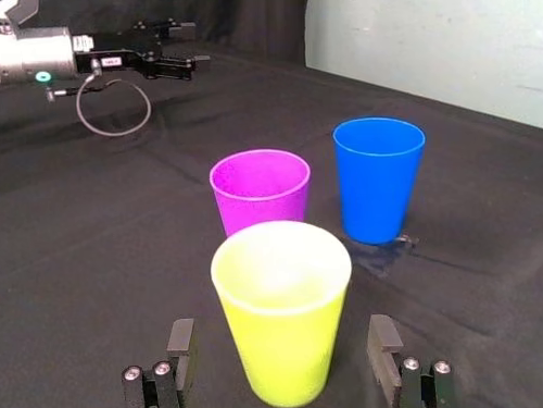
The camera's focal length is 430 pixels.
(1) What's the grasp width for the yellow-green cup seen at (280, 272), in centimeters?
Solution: 5.4 cm
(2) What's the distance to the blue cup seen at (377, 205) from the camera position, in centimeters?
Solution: 30.5 cm
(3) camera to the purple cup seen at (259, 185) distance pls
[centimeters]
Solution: 30.9 cm
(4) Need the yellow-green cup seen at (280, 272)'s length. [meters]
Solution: 0.093 m
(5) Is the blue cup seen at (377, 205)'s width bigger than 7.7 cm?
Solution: no
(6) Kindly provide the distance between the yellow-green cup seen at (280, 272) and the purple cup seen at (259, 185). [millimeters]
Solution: 103 mm
